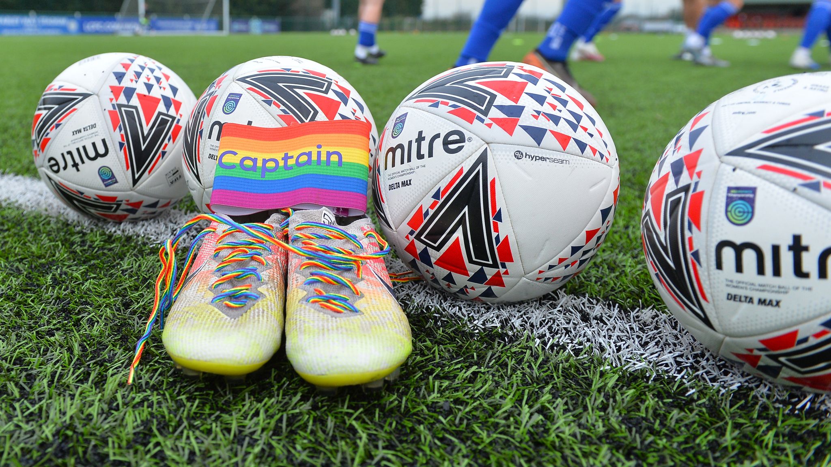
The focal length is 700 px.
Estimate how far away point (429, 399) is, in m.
0.536
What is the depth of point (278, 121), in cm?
71.6
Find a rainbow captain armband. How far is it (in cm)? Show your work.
Pixel: (293, 168)
Edge pixels: (215, 174), (368, 161)
Apparent span = √((368 − 215)² + (174 − 161)²) = 154 px
True span ≈ 14.9 cm
Distance = focal length × true span ÷ apparent span = 700 × 14.9 ÷ 154 = 67.7 cm
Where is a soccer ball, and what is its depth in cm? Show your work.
Pixel: (495, 182)
Edge pixels: (375, 160), (615, 202)
Apparent span = √((615 − 375)² + (202 − 160)²) = 244 px
True span ≈ 21.8 cm
Distance = focal length × true span ÷ apparent span = 700 × 21.8 ÷ 244 = 62.5 cm
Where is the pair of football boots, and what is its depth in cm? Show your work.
Pixel: (280, 300)
Edge pixels: (158, 290), (405, 315)
Apparent span = √((405 − 158)² + (315 − 290)²) = 248 px
True span ≈ 19.9 cm
Distance = focal length × true span ÷ apparent span = 700 × 19.9 ÷ 248 = 56.2 cm
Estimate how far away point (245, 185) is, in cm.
67.6
